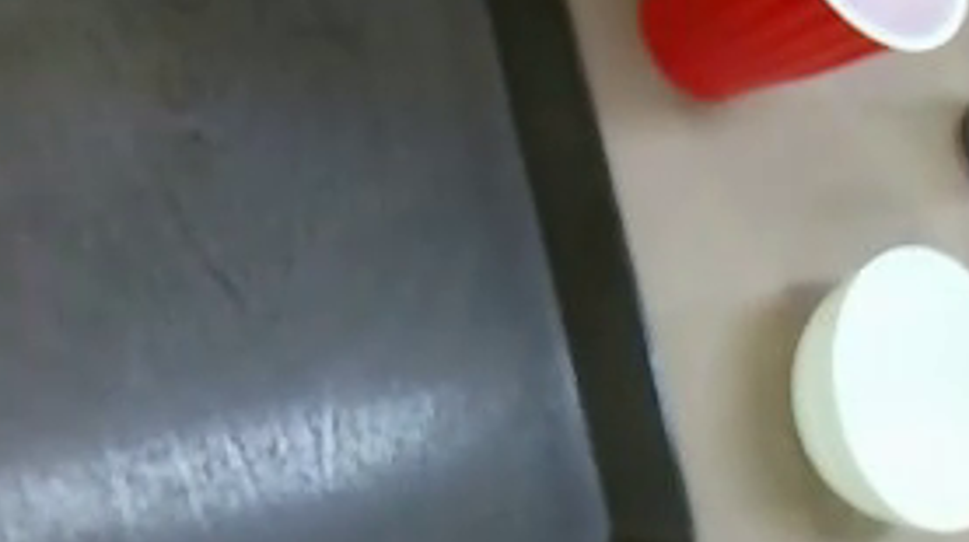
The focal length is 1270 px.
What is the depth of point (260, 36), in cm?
41.2
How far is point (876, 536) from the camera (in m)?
0.536
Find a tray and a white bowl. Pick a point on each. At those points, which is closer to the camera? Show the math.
Tray: at (204, 351), depth ≈ 38.4 cm
White bowl: at (911, 410), depth ≈ 51.3 cm
Depths: 38.4 < 51.3
Closer: tray
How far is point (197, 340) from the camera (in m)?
0.384
